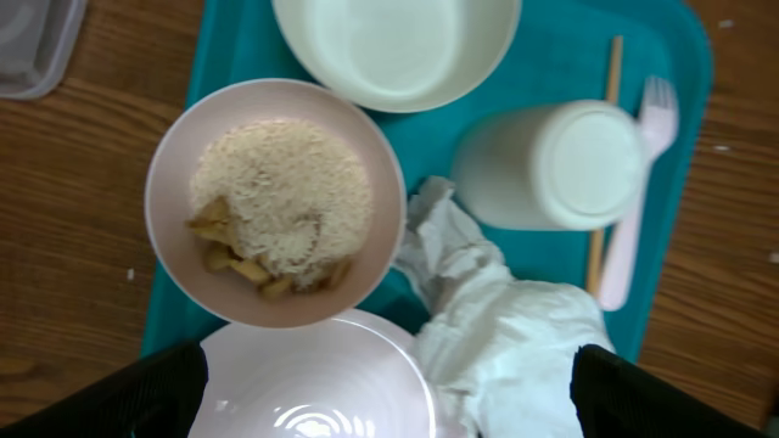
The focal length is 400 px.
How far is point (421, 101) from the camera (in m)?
0.203
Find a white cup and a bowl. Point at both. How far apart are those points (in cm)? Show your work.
White cup: at (550, 169), depth ~ 16.6 cm
Bowl: at (261, 99), depth ~ 19.1 cm
Difference in the image plane ~ 13.5 cm
Depth difference = 19.1 - 16.6 = 2.5 cm
Straight-line distance = sqrt(difference in the image plane**2 + depth difference**2) = sqrt(13.5**2 + 2.5**2) = 13.7 cm
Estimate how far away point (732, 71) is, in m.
0.271
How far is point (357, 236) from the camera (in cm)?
21.8
